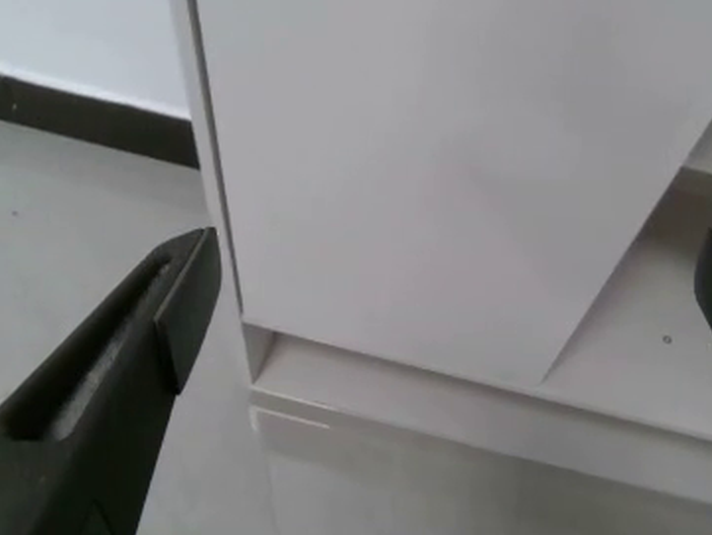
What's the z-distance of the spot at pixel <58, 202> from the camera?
0.803 m.

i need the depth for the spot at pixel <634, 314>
0.568 m.

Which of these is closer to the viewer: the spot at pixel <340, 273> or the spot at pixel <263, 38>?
The spot at pixel <263, 38>.

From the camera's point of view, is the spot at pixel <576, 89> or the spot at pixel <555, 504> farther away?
The spot at pixel <555, 504>.

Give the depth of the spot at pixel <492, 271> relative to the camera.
0.420 m.

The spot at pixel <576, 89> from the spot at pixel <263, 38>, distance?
0.154 m.

